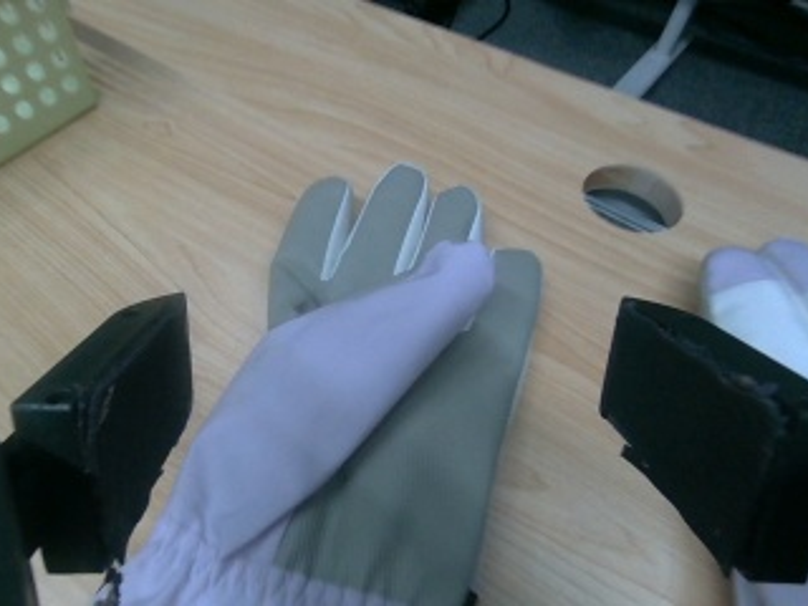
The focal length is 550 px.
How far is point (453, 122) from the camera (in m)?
0.321
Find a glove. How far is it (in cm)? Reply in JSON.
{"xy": [364, 377], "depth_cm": 17.9}
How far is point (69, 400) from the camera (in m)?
0.062
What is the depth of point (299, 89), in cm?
33.9
